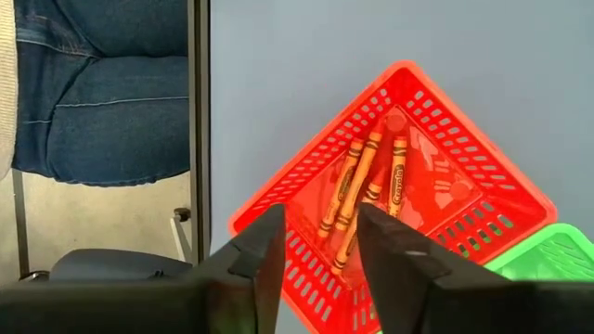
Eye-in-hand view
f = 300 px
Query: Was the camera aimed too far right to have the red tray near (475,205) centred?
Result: No
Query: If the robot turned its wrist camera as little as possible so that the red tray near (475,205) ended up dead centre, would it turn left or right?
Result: Right
